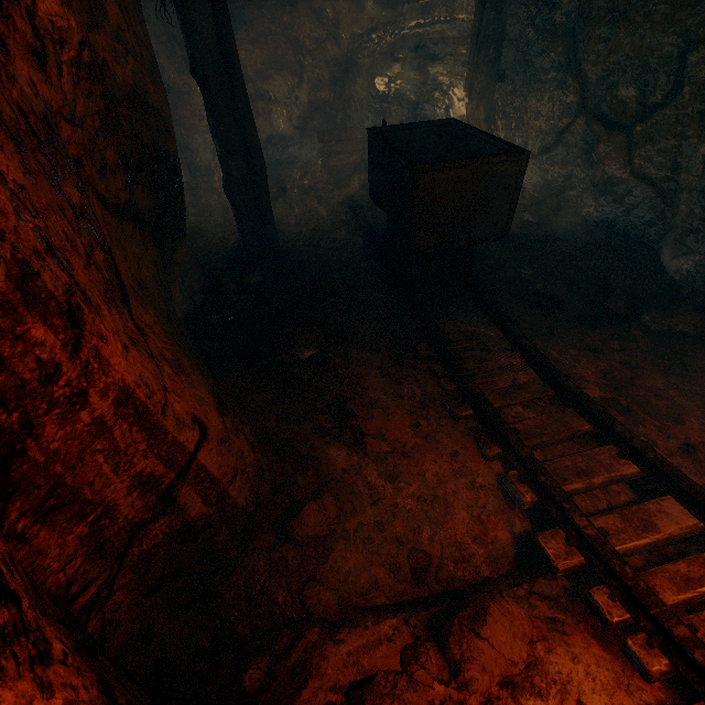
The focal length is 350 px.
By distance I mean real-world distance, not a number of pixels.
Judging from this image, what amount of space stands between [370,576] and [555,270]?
3989 mm

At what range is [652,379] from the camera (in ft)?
9.71

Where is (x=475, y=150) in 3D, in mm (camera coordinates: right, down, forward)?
(1260, -2073, 3615)

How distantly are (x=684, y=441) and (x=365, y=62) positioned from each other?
374 inches

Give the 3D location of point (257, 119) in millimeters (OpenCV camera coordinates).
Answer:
(-2268, -5546, 8391)

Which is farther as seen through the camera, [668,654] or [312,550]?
[312,550]

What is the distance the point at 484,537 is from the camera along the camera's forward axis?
218 cm

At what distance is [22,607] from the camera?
0.88 metres

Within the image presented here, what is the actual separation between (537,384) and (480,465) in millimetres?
960

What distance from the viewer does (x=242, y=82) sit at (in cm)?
399

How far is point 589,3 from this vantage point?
4055mm

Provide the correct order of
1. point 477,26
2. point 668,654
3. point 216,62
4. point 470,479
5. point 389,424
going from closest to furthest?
1. point 668,654
2. point 470,479
3. point 389,424
4. point 216,62
5. point 477,26

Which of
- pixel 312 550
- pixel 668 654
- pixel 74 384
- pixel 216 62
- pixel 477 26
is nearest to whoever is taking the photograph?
pixel 74 384

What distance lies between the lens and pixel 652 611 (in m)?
1.53

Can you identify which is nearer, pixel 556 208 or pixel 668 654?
pixel 668 654

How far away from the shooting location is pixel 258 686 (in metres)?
1.57

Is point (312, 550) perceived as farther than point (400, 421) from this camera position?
No

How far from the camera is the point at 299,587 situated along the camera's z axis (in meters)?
1.96

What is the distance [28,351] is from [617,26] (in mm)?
6140

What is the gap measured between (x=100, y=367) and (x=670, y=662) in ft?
8.25

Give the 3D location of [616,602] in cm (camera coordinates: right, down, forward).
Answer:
(123, 117, 165)

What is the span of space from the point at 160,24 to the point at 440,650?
10250mm

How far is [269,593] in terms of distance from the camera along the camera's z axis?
1.95 meters
